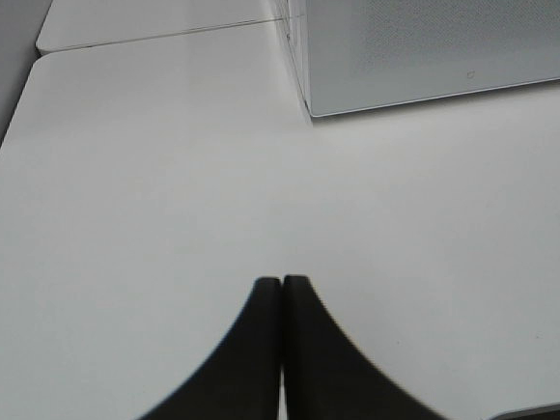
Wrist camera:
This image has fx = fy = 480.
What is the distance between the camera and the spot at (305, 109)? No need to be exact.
531 millimeters
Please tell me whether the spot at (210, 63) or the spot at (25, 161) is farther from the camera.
the spot at (210, 63)
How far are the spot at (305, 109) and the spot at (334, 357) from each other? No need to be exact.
471 millimeters
